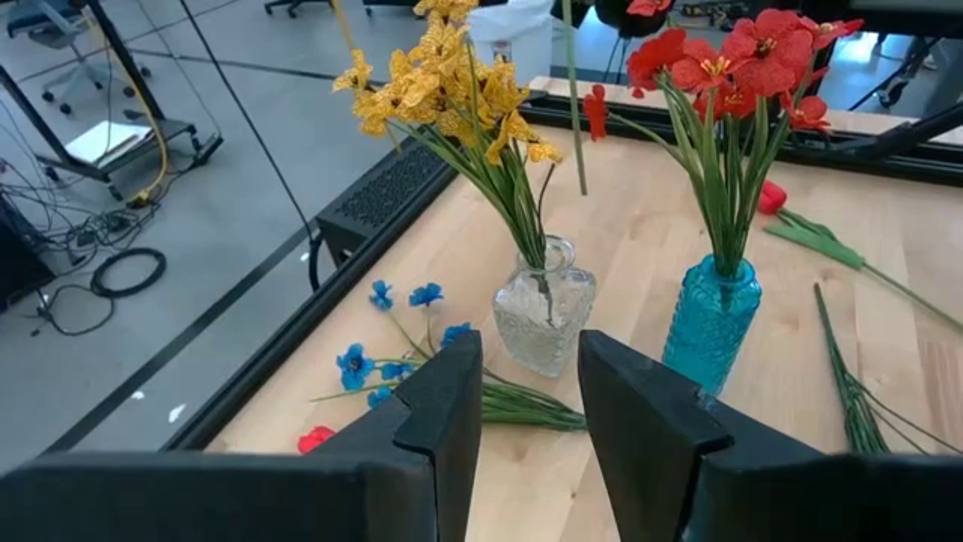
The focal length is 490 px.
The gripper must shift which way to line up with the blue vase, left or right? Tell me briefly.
I'm going with right.
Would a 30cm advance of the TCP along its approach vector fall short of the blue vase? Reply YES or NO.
NO
